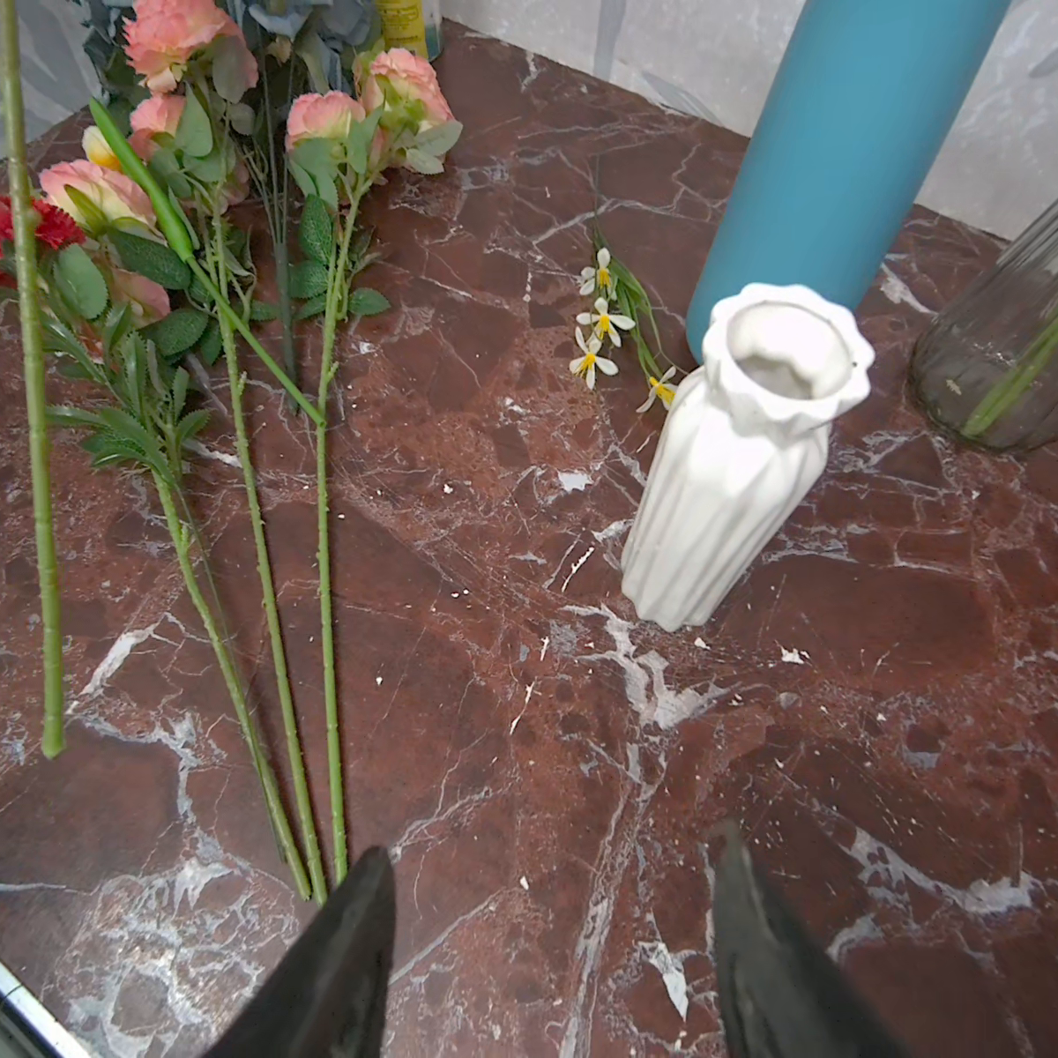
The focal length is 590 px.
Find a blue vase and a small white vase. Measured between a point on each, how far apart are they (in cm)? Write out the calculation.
Blue vase: pixel (879, 68), depth ≈ 24.0 cm
Small white vase: pixel (743, 446), depth ≈ 19.5 cm
Offset in the image plane ≈ 16.5 cm
Depth offset = 24.0 − 19.5 = 4.5 cm
Distance = √(offset in the image plane² + depth offset²) = √(16.5² + 4.5²) = 17.1 cm
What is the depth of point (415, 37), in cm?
53.9
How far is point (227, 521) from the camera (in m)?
0.35
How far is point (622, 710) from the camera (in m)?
0.32
